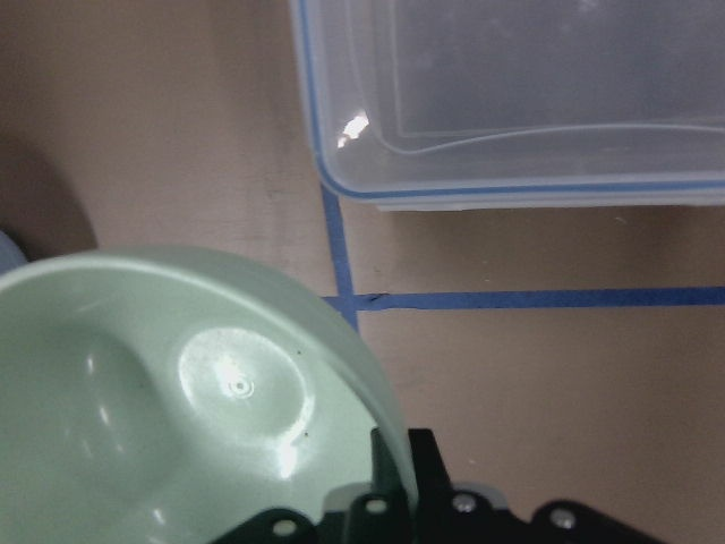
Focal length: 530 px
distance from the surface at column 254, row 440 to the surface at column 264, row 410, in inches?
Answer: 0.5 inches.
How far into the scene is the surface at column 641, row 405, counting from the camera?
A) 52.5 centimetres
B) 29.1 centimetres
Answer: B
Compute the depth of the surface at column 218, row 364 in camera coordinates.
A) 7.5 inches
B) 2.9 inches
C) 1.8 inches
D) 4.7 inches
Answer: A
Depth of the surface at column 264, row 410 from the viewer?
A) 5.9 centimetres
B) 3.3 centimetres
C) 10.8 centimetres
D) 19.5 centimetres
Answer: D
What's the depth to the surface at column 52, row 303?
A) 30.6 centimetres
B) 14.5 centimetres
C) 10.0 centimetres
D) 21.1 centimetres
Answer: B
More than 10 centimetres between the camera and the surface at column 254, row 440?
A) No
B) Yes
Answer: B
